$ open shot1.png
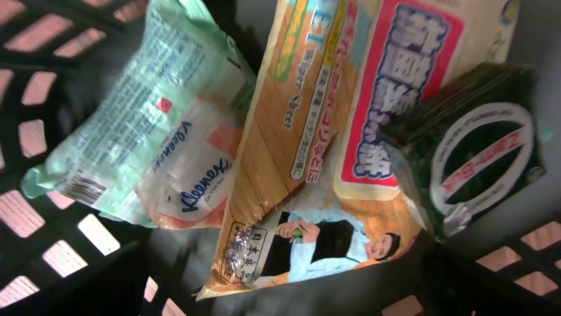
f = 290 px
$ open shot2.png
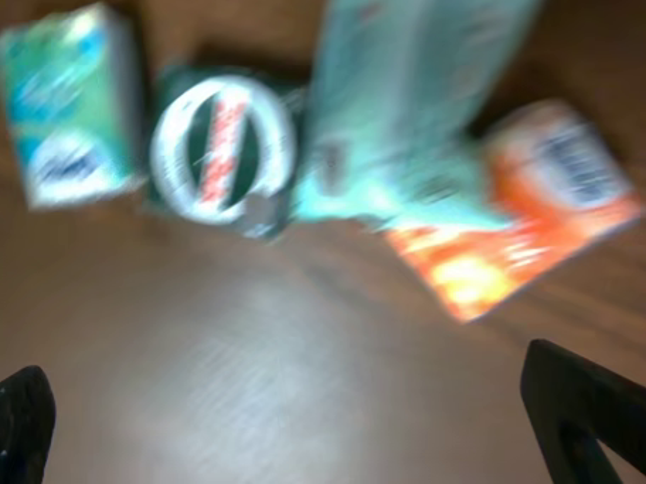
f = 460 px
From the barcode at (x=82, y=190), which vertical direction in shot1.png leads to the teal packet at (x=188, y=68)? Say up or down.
up
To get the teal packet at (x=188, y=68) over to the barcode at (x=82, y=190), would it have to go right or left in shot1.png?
left
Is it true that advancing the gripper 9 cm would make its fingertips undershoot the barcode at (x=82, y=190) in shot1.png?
no
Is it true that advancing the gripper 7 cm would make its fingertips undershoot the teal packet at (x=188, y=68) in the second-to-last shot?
no
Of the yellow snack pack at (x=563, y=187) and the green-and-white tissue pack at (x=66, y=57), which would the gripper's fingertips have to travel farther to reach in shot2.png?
the green-and-white tissue pack
